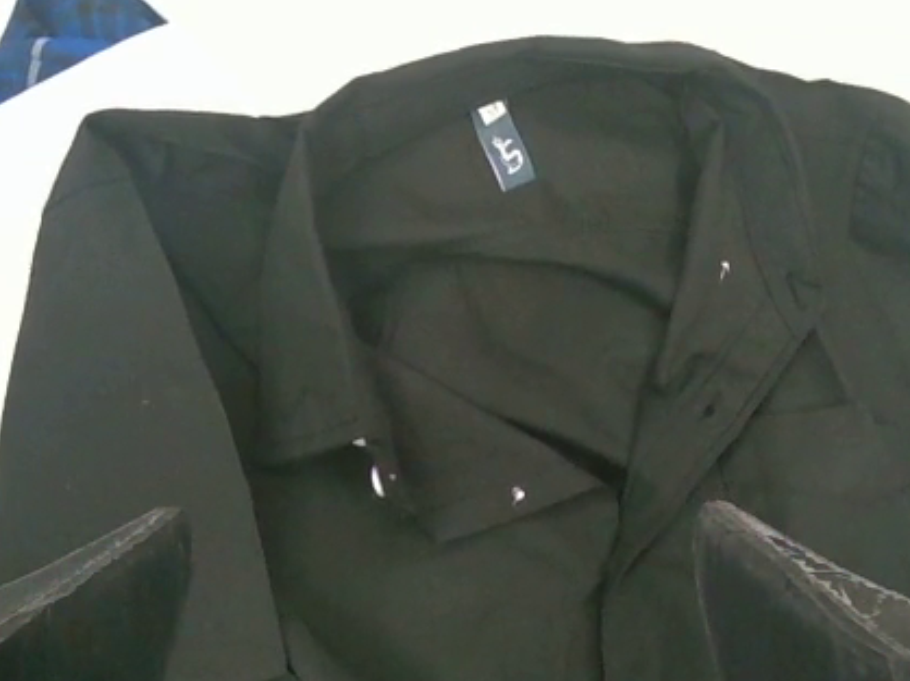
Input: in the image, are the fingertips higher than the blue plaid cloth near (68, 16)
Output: No.
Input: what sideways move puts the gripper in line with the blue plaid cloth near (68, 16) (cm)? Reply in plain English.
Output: To be in line with the blue plaid cloth near (68, 16), the fingertips should slide 18.0 cm left.
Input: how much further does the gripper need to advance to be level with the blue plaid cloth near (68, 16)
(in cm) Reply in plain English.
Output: Ignoring sideways offset, the blue plaid cloth near (68, 16) is ahead of the fingertips along the gripper's axis by 29.9 cm.
